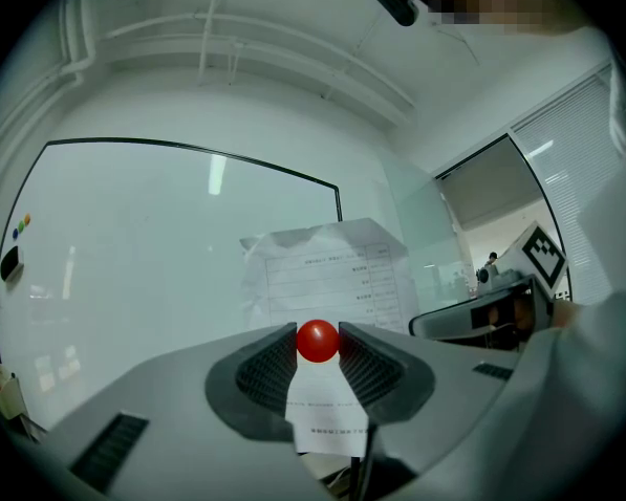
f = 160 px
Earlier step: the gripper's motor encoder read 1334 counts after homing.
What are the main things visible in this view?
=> A whiteboard, a printed sheet of paper, a red ball, gripper jaws, a black-and-white marker tag, wall and ceiling pipes, and a window with blinds.
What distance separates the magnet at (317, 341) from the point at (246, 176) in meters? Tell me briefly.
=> Roughly 0.455 meters in a straight line.
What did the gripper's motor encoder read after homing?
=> 1334 counts
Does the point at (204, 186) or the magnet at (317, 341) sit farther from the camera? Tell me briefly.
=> That's the point at (204, 186).
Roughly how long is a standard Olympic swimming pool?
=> A standard Olympic swimming pool is 50 metres long.
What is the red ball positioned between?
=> The red ball appears between the two dark, ridged gripper jaws.
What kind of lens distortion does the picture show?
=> Wide-angle fisheye distortion with dark corners.
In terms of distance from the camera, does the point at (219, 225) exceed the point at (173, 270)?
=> Yes.
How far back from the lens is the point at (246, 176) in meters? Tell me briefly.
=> 0.409 meters.
